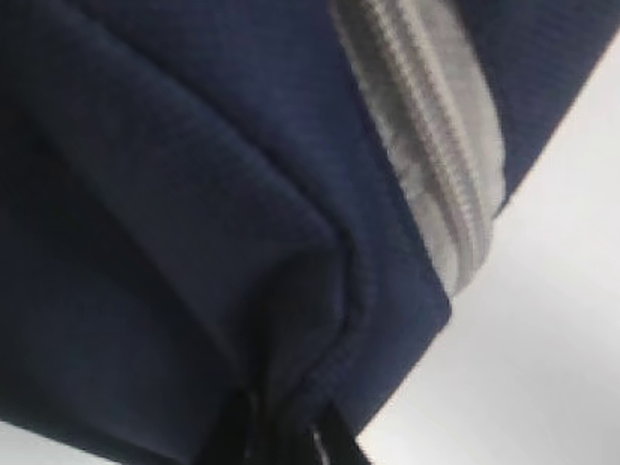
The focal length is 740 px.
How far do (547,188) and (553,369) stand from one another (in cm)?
7.7

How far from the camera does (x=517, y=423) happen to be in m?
0.31

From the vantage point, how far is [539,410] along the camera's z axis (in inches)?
12.35

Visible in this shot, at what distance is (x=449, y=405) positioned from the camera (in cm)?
29.8

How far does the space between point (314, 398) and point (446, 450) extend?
0.21 m

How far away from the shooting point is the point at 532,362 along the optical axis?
315 millimetres

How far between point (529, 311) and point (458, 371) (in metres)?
0.04

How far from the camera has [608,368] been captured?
0.33 metres

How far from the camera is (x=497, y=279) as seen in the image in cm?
31.3

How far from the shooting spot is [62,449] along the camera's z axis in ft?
0.79

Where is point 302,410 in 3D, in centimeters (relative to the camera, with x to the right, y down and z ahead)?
(-0.1, 2.4, 10.1)

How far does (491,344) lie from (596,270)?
0.06 metres

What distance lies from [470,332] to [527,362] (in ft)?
0.10

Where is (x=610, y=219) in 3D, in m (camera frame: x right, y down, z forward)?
(0.131, -0.005, 0.337)

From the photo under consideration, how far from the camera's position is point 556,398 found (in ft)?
1.04

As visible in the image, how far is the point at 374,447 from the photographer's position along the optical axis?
11.20 inches

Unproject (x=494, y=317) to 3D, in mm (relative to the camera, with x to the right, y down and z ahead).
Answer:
(76, 35, 311)
